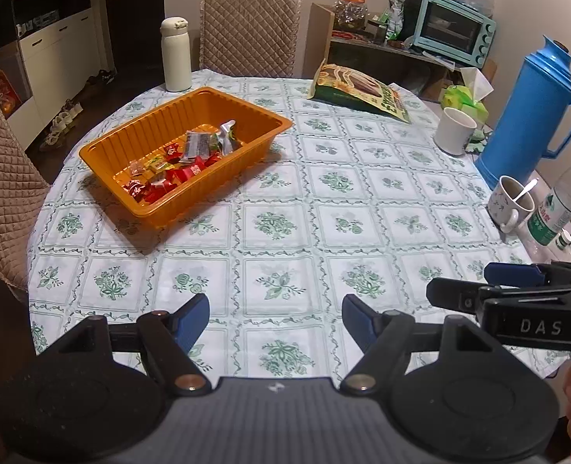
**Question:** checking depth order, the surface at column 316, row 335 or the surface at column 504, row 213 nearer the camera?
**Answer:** the surface at column 316, row 335

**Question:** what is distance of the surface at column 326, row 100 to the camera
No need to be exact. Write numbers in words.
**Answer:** sixty-two centimetres

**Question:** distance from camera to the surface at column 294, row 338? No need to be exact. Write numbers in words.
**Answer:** twenty-nine centimetres

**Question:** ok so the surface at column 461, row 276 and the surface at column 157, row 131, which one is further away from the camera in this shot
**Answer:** the surface at column 157, row 131

